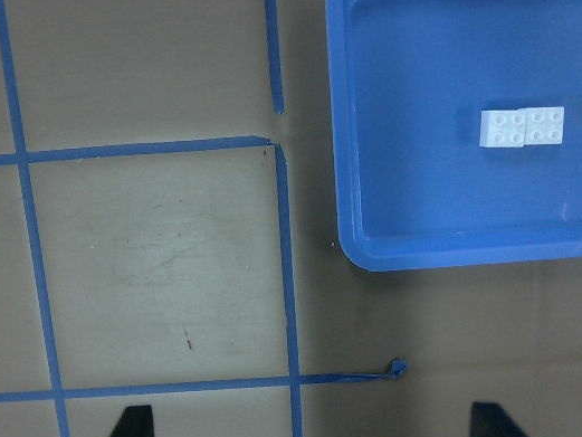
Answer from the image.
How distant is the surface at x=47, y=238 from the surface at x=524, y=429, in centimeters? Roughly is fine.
Approximately 51 centimeters.

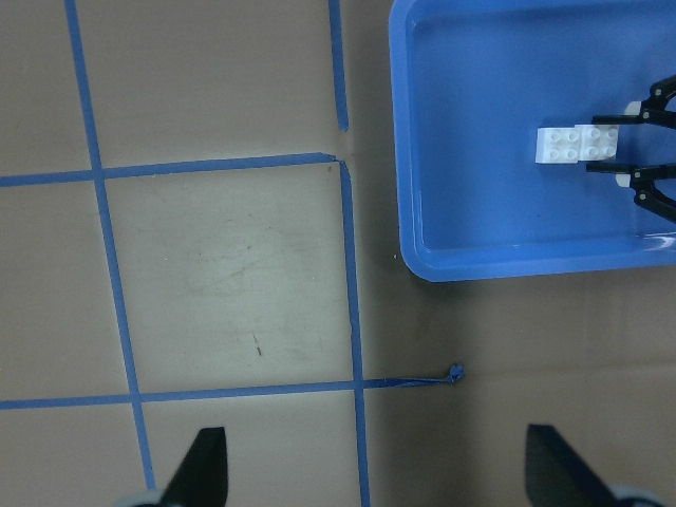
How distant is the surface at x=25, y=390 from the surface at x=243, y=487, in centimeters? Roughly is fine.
Approximately 26 centimeters.

